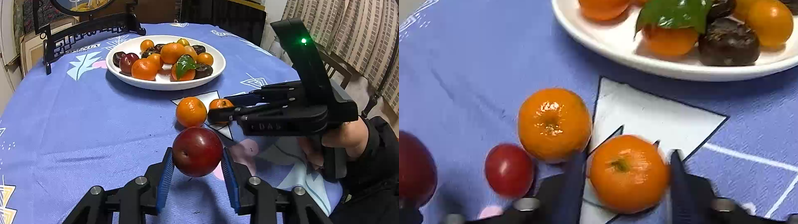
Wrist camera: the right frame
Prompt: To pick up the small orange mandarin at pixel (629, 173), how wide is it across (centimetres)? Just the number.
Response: 3.5

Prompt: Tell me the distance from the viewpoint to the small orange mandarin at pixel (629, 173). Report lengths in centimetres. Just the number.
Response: 10.7

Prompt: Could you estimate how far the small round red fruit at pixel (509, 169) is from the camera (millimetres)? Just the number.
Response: 118

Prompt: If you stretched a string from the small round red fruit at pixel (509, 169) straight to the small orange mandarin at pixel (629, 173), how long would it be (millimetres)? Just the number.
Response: 63

